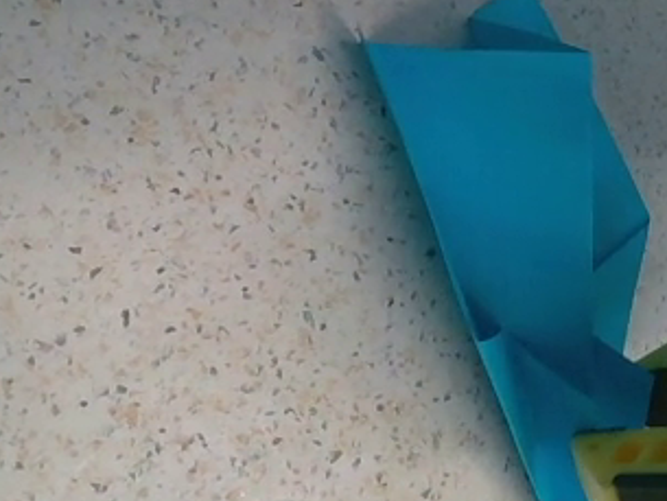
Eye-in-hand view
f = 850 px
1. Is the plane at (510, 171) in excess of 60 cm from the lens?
no
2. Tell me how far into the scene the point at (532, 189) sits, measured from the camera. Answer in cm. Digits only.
27.5
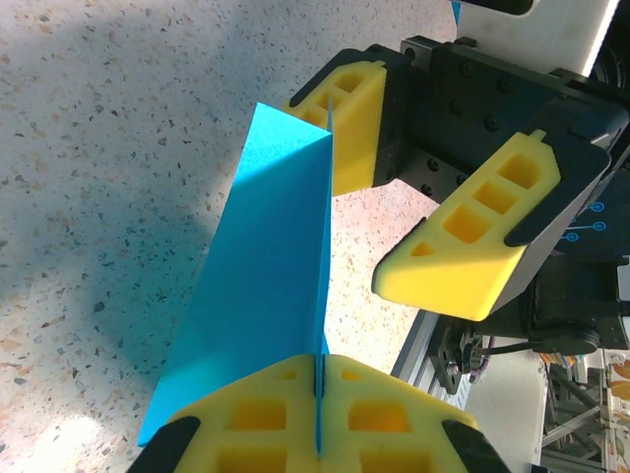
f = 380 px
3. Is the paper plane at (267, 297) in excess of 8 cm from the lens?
yes
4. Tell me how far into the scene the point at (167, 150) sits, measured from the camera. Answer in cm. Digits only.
16.4
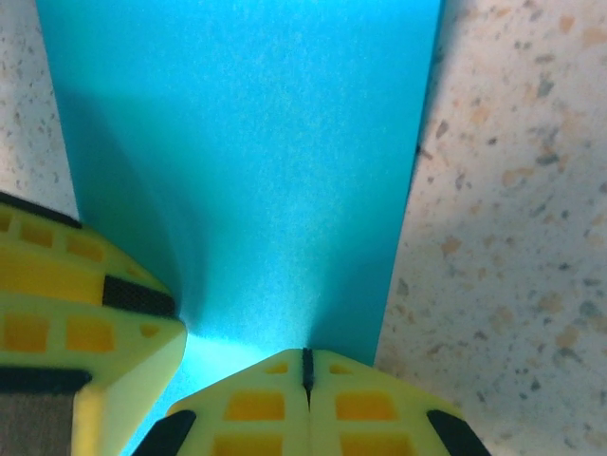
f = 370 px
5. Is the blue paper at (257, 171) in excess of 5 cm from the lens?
yes
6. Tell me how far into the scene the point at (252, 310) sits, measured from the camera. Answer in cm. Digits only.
9.9
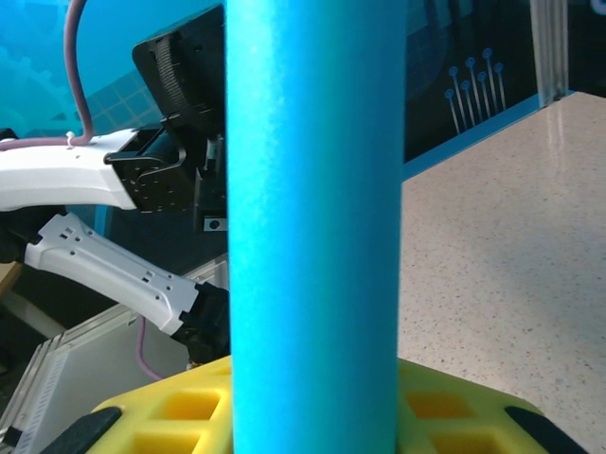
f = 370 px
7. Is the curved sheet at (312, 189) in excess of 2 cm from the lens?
yes
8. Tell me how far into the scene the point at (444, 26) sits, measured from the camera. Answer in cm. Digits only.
69.1
